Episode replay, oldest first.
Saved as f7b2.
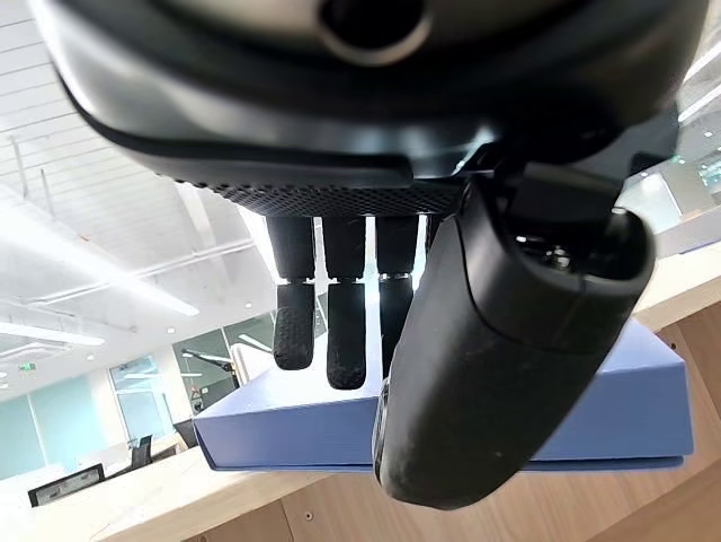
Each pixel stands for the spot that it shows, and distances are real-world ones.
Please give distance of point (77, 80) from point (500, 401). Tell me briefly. The distance from point (77, 80) to point (500, 401) is 8.5 cm.
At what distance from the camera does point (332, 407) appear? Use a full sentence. From the viewpoint of this photo, point (332, 407) is 17.6 cm away.
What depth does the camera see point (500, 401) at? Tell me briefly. Point (500, 401) is at a depth of 6.7 cm.
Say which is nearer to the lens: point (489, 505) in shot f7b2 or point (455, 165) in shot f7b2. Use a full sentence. In the comparison between point (489, 505) in shot f7b2 and point (455, 165) in shot f7b2, the closer to the camera is point (455, 165) in shot f7b2.
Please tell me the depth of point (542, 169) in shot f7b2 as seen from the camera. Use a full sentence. The distance from the camera to point (542, 169) in shot f7b2 is 5.4 cm.
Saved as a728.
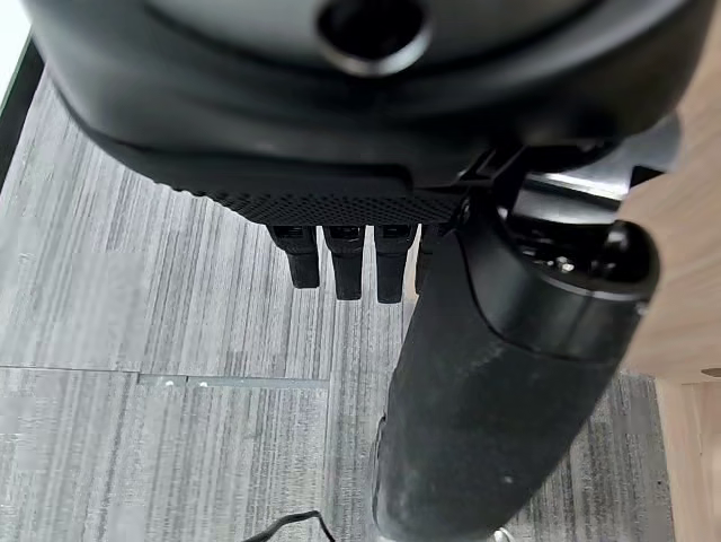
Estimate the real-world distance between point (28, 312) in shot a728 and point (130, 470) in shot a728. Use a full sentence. The estimated distance from point (130, 470) in shot a728 to point (28, 312) in shot a728 is 30.6 cm.
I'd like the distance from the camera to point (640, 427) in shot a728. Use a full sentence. The range from the camera to point (640, 427) in shot a728 is 50.2 cm.
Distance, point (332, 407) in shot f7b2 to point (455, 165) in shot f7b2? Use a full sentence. The 3D distance between point (332, 407) in shot f7b2 and point (455, 165) in shot f7b2 comes to 14.7 cm.
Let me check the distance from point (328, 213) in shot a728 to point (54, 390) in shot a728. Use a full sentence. The straight-line distance between point (328, 213) in shot a728 and point (54, 390) in shot a728 is 66.9 cm.
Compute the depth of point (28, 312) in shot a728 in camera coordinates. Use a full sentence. Looking through the camera, point (28, 312) in shot a728 is about 54.3 cm away.
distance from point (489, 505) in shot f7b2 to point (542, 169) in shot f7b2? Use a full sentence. The segment joining point (489, 505) in shot f7b2 and point (542, 169) in shot f7b2 has a length of 49.2 cm.
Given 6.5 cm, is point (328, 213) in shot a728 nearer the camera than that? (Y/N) N
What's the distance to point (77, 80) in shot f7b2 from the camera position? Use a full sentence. Looking through the camera, point (77, 80) in shot f7b2 is about 4.6 cm away.
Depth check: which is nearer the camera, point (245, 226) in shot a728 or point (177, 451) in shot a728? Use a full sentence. When point (245, 226) in shot a728 and point (177, 451) in shot a728 are compared by distance to the camera, the closer is point (177, 451) in shot a728.
